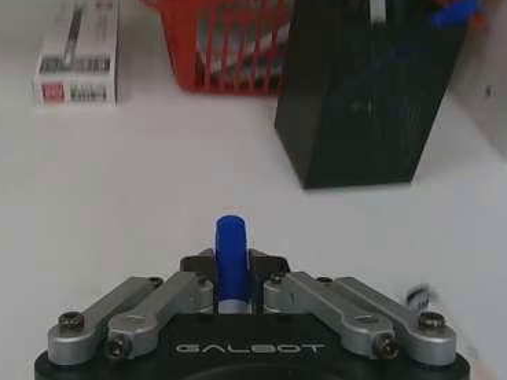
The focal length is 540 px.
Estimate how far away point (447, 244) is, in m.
0.297
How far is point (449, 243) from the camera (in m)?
0.299
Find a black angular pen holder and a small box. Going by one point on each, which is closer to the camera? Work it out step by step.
Black angular pen holder: at (363, 81), depth ~ 28.6 cm
Small box: at (76, 72), depth ~ 38.3 cm
Depths: 28.6 < 38.3
Closer: black angular pen holder
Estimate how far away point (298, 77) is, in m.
0.323
